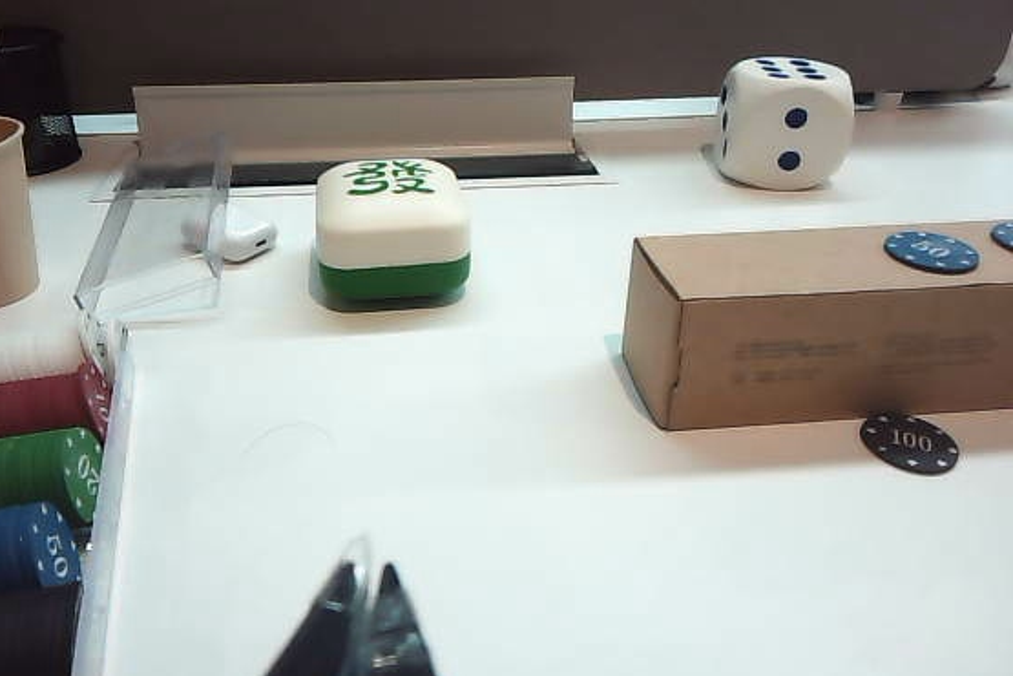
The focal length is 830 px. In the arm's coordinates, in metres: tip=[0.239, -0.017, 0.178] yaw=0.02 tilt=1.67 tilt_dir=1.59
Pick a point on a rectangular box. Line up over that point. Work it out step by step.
Rectangular box: at (751, 327)
Spot straight below the gripper: below the picture
Gap right in the picture ≈ 0.134 m
Gap up in the picture ≈ 0.245 m
Picture right, in the arm's axes = (cos(yaw), sin(yaw)) = (cos(0.02), sin(0.02)) = (1.000, 0.020)
Picture up, in the arm's axes = (-sin(yaw), cos(yaw)) = (-0.020, 1.000)
Move = gap right · picture right + gap up · picture up = 0.134 · (1.000, 0.020) + 0.245 · (-0.020, 1.000) = (0.129, 0.248) m
Goal = tip + move = (0.239, -0.017) + (0.129, 0.248) = (0.368, 0.231) m
Length of the move = √(0.129² + 0.248²) = 0.280 m
Already lined up (within 0.02 m)? 0.280 ≥ 0.02, so no
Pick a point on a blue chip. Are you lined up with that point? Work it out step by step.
Blue chip: at (929, 253)
Spot straight below the gripper: below the picture
Gap right in the picture ≈ 0.223 m
Gap up in the picture ≈ 0.279 m
Picture right, in the arm's axes = (cos(yaw), sin(yaw)) = (cos(0.02), sin(0.02)) = (1.000, 0.020)
Picture up, in the arm's axes = (-sin(yaw), cos(yaw)) = (-0.020, 1.000)
Move = gap right · picture right + gap up · picture up = 0.223 · (1.000, 0.020) + 0.279 · (-0.020, 1.000) = (0.217, 0.283) m
Goal = tip + move = (0.239, -0.017) + (0.217, 0.283) = (0.456, 0.266) m
Length of the move = √(0.217² + 0.283²) = 0.357 m
Lined up (within 0.02 m)? 0.357 ≥ 0.02, so no
